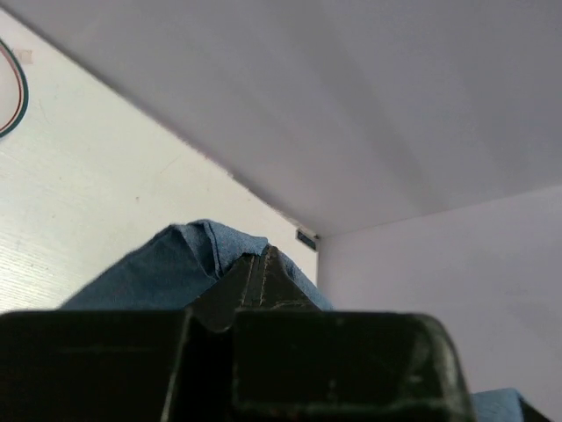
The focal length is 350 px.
Find the depth of the point at (276, 197). (in centimetres) Answer: 90.8
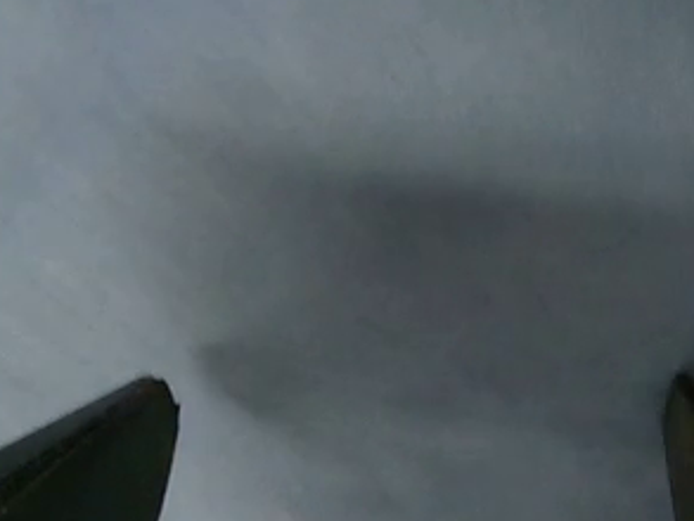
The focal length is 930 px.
Find the depth of the point at (138, 417). (in centimetres) Answer: 13.7
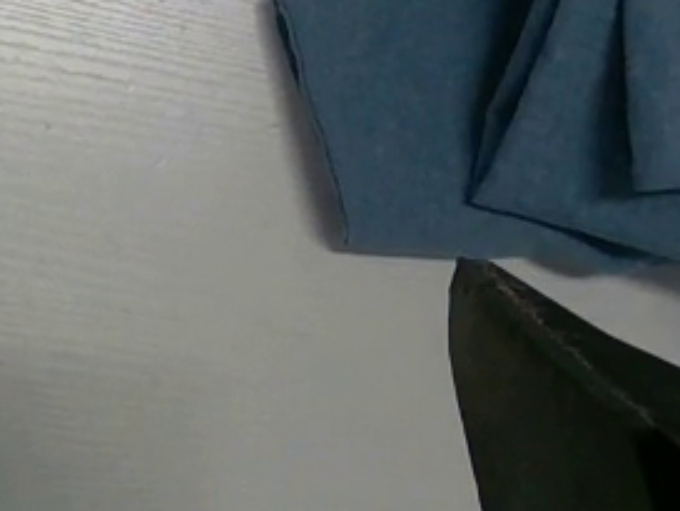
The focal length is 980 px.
Find the depth of the point at (78, 457). (in centimetres) Answer: 32.5
